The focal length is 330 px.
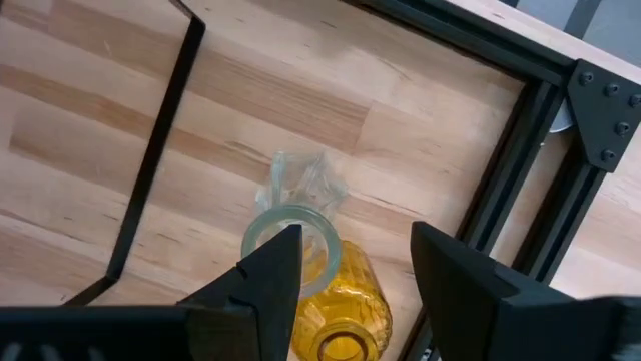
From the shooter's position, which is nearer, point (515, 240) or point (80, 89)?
point (80, 89)

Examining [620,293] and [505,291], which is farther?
[620,293]

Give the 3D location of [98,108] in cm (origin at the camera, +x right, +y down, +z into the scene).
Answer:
(-16.3, -5.1, 23.0)

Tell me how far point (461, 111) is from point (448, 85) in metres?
0.022

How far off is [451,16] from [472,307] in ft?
0.682

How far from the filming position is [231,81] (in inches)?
9.12

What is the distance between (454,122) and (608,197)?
142 millimetres

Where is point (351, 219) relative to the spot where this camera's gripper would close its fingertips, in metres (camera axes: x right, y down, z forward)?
(0.008, 0.011, 0.143)

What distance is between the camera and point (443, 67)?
237 millimetres

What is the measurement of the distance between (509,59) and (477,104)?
0.036 meters

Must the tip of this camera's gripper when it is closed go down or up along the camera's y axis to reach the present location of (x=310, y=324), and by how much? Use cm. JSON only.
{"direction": "down", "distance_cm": 5.8}

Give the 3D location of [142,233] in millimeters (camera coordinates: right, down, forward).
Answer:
(-140, 40, 245)

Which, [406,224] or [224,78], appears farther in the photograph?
[406,224]

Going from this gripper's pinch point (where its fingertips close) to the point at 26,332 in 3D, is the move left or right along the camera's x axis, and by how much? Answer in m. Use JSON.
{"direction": "left", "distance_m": 0.044}

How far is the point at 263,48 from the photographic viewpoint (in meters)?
0.229

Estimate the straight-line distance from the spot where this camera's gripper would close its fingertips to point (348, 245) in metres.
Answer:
0.137

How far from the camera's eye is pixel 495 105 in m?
0.244

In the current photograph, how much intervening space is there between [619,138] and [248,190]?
267 mm

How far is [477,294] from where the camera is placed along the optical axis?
67 millimetres

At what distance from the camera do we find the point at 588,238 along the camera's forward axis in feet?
0.863

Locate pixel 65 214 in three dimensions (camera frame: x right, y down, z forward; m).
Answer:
(-0.195, 0.025, 0.240)

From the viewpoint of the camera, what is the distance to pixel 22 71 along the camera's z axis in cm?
22.3

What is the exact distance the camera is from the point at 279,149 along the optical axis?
0.241 metres

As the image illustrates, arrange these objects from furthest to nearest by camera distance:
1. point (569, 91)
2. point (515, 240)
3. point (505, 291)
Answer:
1. point (515, 240)
2. point (569, 91)
3. point (505, 291)

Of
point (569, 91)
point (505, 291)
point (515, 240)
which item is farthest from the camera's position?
point (515, 240)

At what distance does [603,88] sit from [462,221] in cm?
13.0

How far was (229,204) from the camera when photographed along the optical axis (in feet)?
0.805
